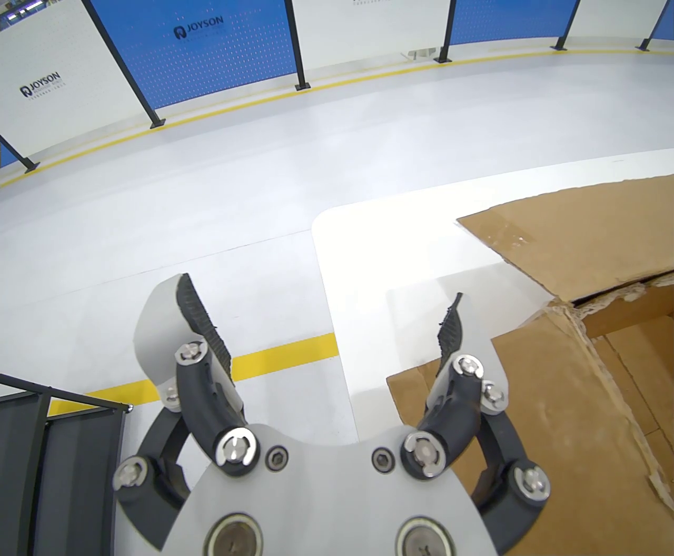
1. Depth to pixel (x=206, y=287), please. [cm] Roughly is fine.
around 120 centimetres
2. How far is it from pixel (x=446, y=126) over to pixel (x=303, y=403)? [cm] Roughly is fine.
around 193 centimetres
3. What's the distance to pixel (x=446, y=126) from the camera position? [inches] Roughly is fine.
around 66 inches
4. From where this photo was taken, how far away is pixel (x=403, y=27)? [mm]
around 2033 millimetres
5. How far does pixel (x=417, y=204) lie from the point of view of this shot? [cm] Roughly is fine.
around 43 centimetres
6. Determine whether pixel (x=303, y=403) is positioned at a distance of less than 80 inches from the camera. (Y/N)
Y
